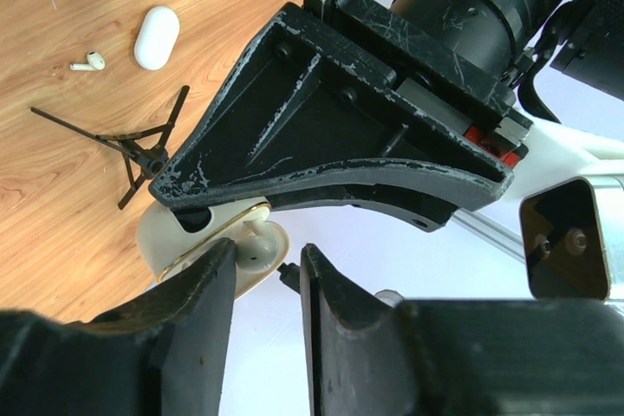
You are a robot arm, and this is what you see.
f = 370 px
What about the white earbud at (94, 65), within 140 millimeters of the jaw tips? no
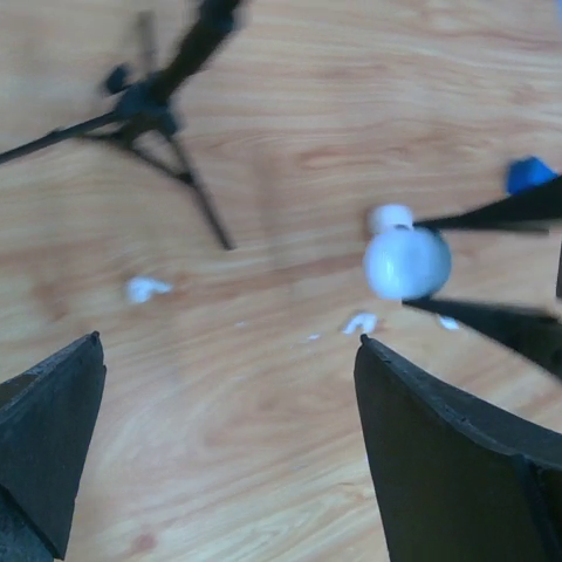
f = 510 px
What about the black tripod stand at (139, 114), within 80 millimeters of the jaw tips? no
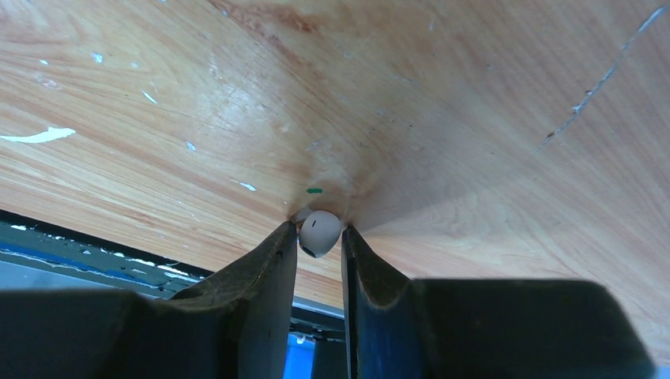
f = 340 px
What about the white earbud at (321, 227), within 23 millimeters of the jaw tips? yes
